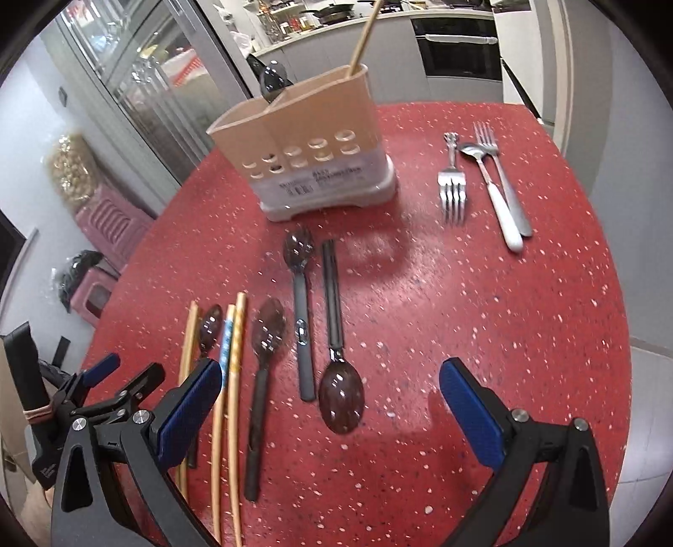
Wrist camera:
[request] Which of the spot at pixel (225, 307) and the tan utensil holder near (311, 160) is at the greater distance from the camera?
A) the spot at pixel (225, 307)
B) the tan utensil holder near (311, 160)
[reply] A)
[request] Which is the far one, the spot at pixel (410, 384) or the white-handled metal spoon near (496, 198)?
A) the white-handled metal spoon near (496, 198)
B) the spot at pixel (410, 384)
[reply] A)
[request] I need to know if the spot at pixel (463, 381) is closer than 4 cm to the camera.
A) Yes
B) No
[reply] B)
[request] Find how much deeper the spot at pixel (218, 107) is than the spot at pixel (309, 234) in this image.
A) 39 cm
B) 13 cm
C) 22 cm
D) 7 cm
[reply] A)
[request] distance camera the spot at pixel (165, 412)
A) 2 cm
B) 7 cm
C) 3 cm
D) 1 cm
[reply] B)
